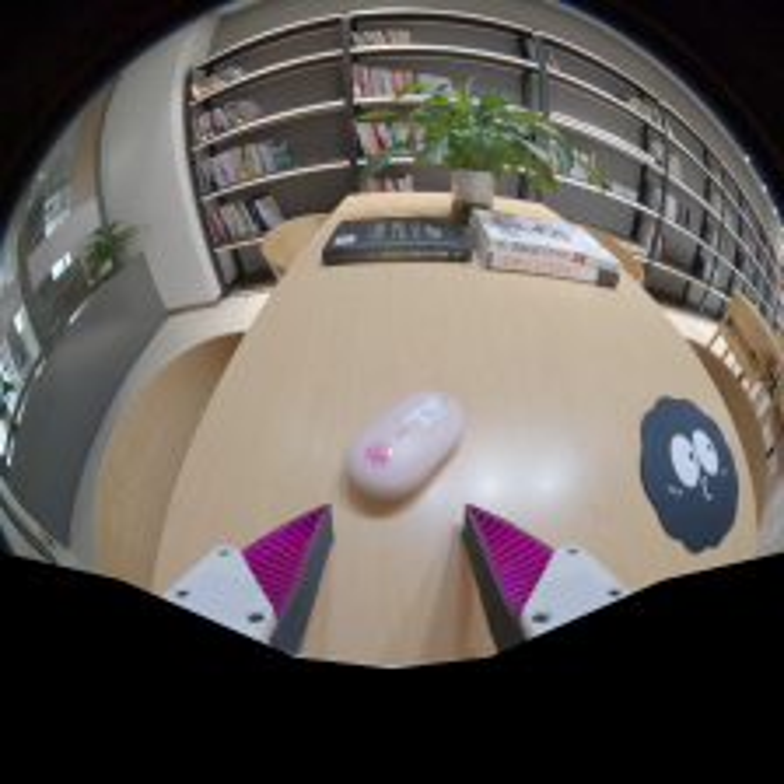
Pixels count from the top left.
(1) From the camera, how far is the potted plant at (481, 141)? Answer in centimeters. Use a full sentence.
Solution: The depth of the potted plant at (481, 141) is 37.9 cm.
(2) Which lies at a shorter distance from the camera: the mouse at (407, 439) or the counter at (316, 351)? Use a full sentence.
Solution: Looking at the mouse at (407, 439) and the counter at (316, 351), what sits nearer the lens is the mouse.
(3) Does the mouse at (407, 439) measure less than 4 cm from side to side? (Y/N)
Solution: N
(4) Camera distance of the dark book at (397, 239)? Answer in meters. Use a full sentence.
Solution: The dark book at (397, 239) lies at roughly 0.464 m from the camera.
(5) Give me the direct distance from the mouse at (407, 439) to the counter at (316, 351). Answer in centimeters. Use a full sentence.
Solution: The straight-line distance between the mouse at (407, 439) and the counter at (316, 351) is 16.7 cm.
